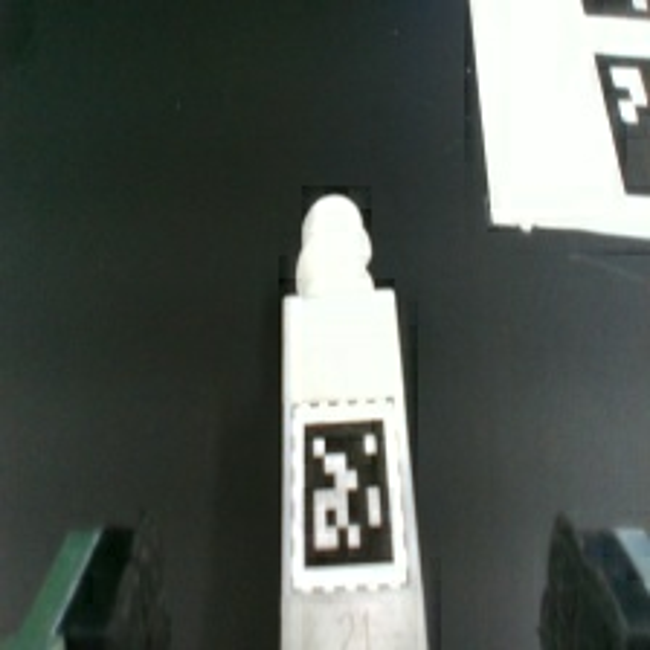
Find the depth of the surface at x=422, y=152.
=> 18.5 centimetres.
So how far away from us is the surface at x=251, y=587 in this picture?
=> 12.9 centimetres.
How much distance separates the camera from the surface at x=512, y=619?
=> 12.7 centimetres.
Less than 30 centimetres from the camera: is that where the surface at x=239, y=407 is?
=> Yes.
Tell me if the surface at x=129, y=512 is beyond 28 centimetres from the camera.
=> No.
